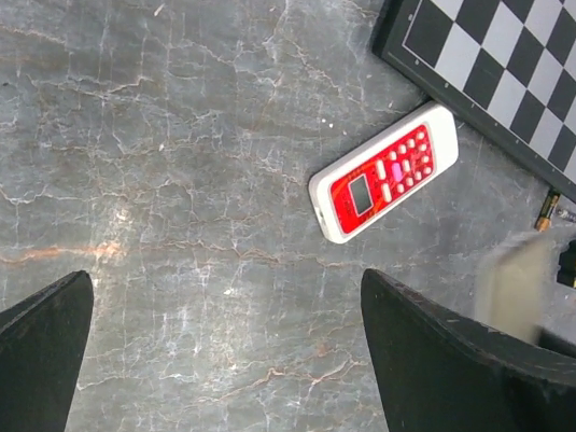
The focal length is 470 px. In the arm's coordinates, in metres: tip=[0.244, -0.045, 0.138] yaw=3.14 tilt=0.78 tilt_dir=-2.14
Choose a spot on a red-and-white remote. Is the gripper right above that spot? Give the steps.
Red-and-white remote: at (382, 171)
Spot straight below the gripper: (117, 207)
Error right in the picture ≈ 0.182 m
Error up in the picture ≈ 0.008 m
Picture right, in the arm's axes = (cos(yaw), sin(yaw)) = (cos(3.14), sin(3.14)) = (-1.000, 0.002)
Picture up, in the arm's axes = (-sin(yaw), cos(yaw)) = (-0.002, -1.000)
Move = error right · picture right + error up · picture up = 0.182 · (-1.000, 0.002) + 0.008 · (-0.002, -1.000) = (-0.182, -0.008) m
New position = tip + move = (0.244, -0.045) + (-0.182, -0.008) = (0.062, -0.053) m
Length of the move = √((-0.182)² + (-0.008)²) = 0.182 m
Lined up (within 0.02 m)? 0.182 ≥ 0.02, so no
